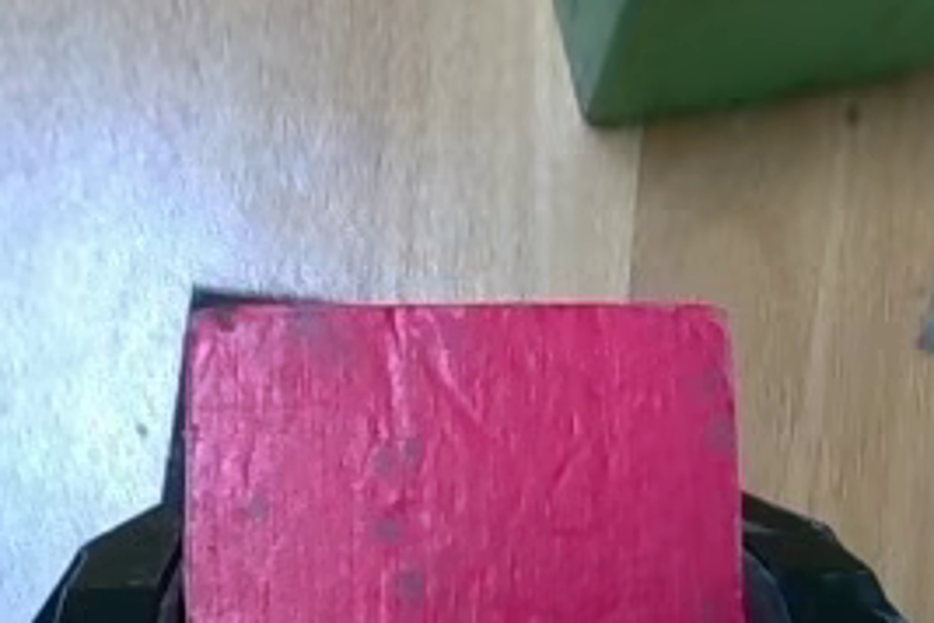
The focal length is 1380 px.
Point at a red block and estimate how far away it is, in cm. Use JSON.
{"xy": [470, 614], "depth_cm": 10.1}
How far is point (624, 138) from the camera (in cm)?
15.8
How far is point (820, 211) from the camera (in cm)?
15.5
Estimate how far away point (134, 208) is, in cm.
15.9
